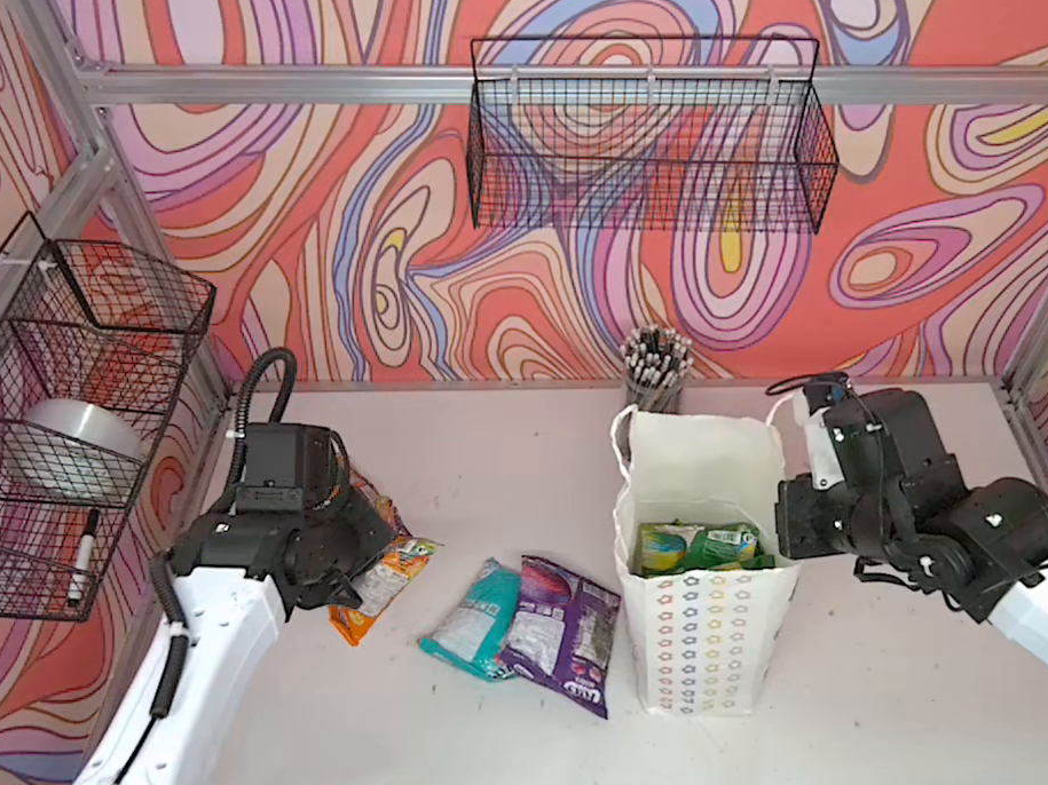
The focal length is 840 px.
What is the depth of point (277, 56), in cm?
91.9
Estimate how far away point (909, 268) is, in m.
1.146
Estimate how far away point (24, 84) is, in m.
0.854
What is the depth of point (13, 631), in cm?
82.8
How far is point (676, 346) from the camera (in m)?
1.027
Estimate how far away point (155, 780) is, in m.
0.432
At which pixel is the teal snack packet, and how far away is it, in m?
(477, 637), 0.931 m
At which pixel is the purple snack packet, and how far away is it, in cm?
(562, 624), 92.3 cm
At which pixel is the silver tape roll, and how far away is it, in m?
(65, 447), 0.711 m
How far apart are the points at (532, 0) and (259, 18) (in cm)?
29.1
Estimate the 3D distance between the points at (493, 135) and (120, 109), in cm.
41.8
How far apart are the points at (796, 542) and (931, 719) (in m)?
0.390
